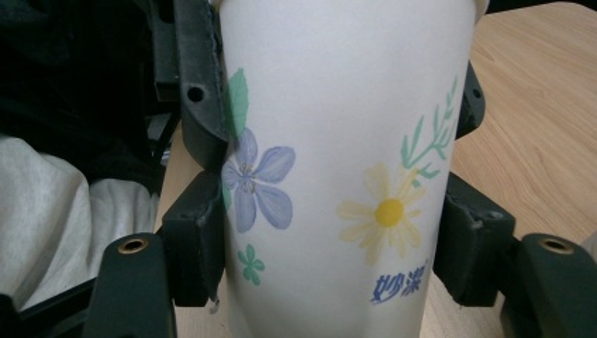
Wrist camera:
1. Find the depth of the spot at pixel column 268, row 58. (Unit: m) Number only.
0.055
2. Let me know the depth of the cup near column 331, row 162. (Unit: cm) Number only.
5.7
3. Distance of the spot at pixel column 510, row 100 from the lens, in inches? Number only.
12.8
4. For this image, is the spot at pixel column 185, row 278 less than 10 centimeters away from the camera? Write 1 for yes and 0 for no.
1
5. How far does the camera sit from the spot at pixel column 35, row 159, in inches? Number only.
9.2
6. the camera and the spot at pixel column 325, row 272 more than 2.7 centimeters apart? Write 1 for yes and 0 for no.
1
